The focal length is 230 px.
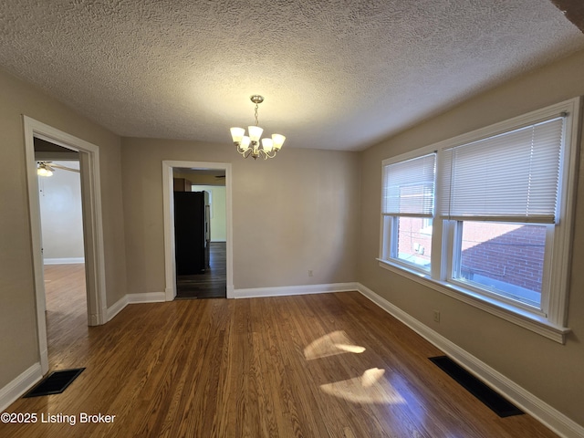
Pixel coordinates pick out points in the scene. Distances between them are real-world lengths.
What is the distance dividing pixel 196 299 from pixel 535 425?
149 inches

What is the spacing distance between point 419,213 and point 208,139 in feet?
9.89

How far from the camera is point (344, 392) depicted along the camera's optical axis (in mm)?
1809

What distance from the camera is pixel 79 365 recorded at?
210 cm

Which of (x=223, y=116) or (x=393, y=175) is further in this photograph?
(x=393, y=175)

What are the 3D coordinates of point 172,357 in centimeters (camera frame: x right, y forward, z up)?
(-115, 222, -134)

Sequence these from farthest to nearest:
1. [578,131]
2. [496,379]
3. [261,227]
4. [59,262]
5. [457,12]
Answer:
[59,262] → [261,227] → [496,379] → [578,131] → [457,12]

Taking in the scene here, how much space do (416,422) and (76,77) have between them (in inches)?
139

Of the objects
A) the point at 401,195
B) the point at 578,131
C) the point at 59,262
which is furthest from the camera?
the point at 59,262

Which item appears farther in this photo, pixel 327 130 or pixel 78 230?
pixel 78 230

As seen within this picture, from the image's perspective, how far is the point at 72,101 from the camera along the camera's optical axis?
2.16 m

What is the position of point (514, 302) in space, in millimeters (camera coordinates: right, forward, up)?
(1748, 1802, -657)

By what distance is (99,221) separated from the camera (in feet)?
9.12

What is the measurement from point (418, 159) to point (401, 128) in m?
0.45

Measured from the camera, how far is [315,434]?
1.46 meters

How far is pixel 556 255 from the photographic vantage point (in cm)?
151

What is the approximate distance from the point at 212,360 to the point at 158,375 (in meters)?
0.44

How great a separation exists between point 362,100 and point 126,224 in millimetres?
3557

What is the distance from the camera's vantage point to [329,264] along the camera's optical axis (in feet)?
13.2

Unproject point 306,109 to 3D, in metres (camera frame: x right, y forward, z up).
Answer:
(0.14, 2.34, 1.12)

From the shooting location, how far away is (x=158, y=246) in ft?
11.4

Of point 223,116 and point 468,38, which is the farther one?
point 223,116

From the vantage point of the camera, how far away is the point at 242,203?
3.69 meters
